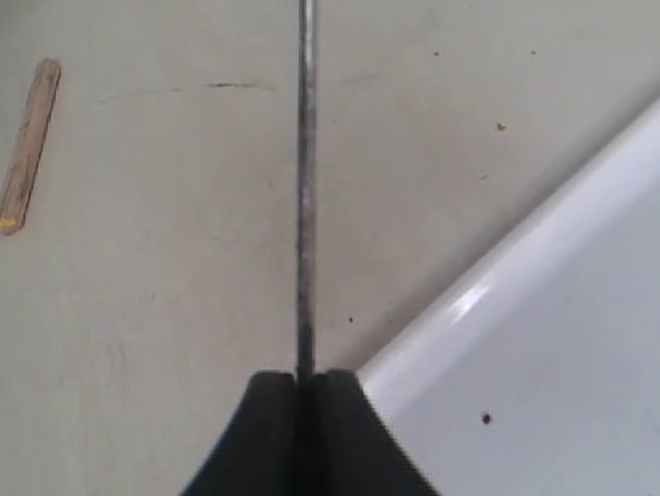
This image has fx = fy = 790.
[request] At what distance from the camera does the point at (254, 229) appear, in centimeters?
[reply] 37.0 centimeters
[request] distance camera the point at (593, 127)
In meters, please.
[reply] 0.295 meters
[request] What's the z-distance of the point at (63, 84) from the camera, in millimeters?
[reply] 579 millimeters
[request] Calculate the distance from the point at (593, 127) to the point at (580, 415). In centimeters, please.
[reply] 11.1 centimeters
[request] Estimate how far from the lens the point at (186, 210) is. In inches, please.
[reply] 16.1 inches
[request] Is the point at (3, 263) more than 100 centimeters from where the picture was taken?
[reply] nope
